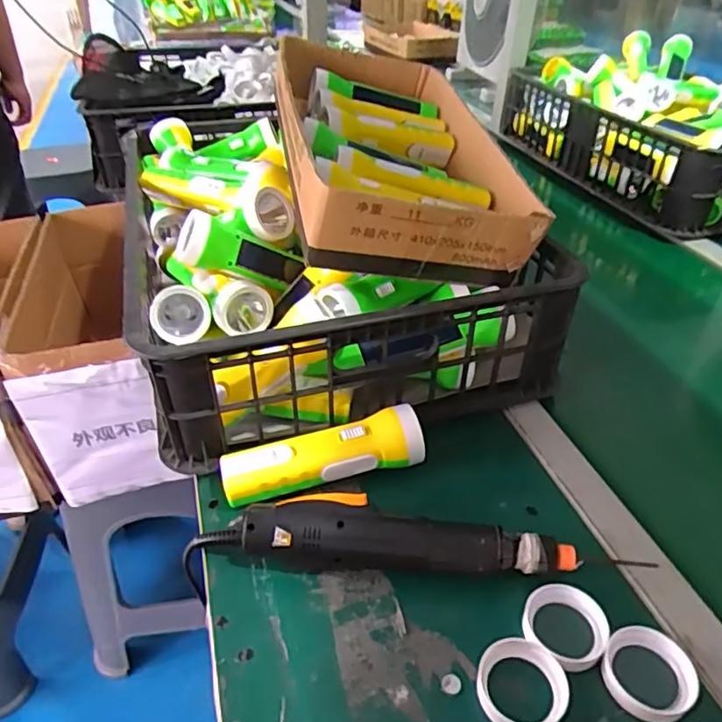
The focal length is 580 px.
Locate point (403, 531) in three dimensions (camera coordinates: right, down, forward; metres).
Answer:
(0.031, 0.125, 0.427)

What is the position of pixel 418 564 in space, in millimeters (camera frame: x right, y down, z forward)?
(42, 150, 428)

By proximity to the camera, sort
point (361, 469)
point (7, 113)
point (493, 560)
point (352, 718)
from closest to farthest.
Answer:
1. point (352, 718)
2. point (493, 560)
3. point (361, 469)
4. point (7, 113)

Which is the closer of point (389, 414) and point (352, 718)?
point (352, 718)

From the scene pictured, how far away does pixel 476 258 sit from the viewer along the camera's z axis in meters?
0.529

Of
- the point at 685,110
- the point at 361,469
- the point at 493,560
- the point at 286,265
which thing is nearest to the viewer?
the point at 493,560

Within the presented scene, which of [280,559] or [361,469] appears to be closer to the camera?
[280,559]

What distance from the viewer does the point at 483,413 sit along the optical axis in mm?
584

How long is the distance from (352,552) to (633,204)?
85.6cm

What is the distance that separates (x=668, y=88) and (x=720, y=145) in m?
0.253

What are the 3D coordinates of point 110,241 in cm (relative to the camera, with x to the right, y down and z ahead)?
(-42.0, -20.1, 97.6)

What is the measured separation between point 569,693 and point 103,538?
739mm

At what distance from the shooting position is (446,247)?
0.515 m

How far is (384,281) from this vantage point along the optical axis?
55.9 cm

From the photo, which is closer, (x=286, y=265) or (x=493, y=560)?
(x=493, y=560)

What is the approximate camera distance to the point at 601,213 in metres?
1.065

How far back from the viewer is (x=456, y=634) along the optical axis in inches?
16.67

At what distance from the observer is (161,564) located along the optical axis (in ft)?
4.313

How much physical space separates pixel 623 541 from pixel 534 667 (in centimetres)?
14.2

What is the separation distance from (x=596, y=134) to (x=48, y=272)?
39.16 inches

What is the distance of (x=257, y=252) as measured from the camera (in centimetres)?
60.3

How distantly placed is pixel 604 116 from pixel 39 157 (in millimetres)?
1628

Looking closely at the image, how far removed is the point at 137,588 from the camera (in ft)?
4.242
